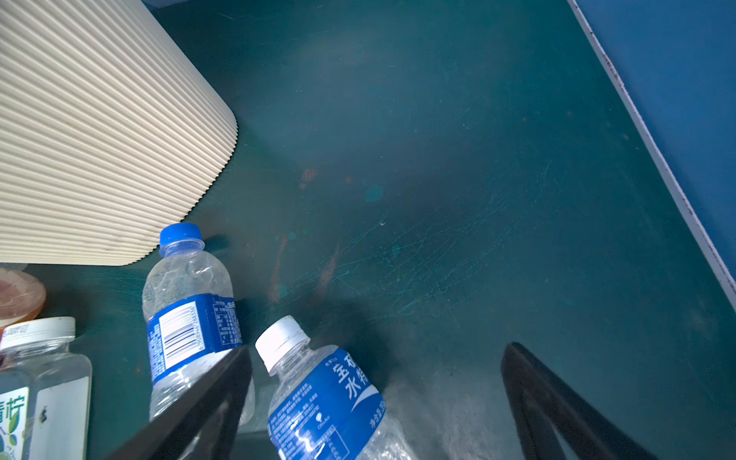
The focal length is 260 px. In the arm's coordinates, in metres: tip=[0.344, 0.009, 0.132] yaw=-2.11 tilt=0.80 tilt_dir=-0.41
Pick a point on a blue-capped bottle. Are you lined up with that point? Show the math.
Blue-capped bottle: at (187, 314)
Spot straight below the gripper: (387, 329)
Error right in the picture ≈ -0.138 m
Error up in the picture ≈ 0.013 m
Picture right, in the arm's axes = (cos(yaw), sin(yaw)) = (cos(-2.11), sin(-2.11)) = (-0.513, -0.858)
Picture up, in the arm's axes = (-sin(yaw), cos(yaw)) = (0.858, -0.513)
Move = error right * picture right + error up * picture up = -0.138 * (-0.513, -0.858) + 0.013 * (0.858, -0.513) = (0.082, 0.112) m
New position = tip + move = (0.344, 0.009) + (0.082, 0.112) = (0.426, 0.121) m
Distance to move = sqrt(0.082^2 + 0.112^2) = 0.139 m
Lined up (within 0.02 m)? 0.139 >= 0.02, so no
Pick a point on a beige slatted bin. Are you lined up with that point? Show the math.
Beige slatted bin: at (100, 139)
Spot straight below the gripper: (387, 329)
Error right in the picture ≈ -0.179 m
Error up in the picture ≈ 0.116 m
Picture right, in the arm's axes = (cos(yaw), sin(yaw)) = (cos(-2.11), sin(-2.11)) = (-0.513, -0.858)
Picture up, in the arm's axes = (-sin(yaw), cos(yaw)) = (0.858, -0.513)
Move = error right * picture right + error up * picture up = -0.179 * (-0.513, -0.858) + 0.116 * (0.858, -0.513) = (0.191, 0.094) m
New position = tip + move = (0.344, 0.009) + (0.191, 0.094) = (0.535, 0.103) m
Distance to move = sqrt(0.191^2 + 0.094^2) = 0.213 m
Lined up (within 0.02 m)? 0.213 >= 0.02, so no
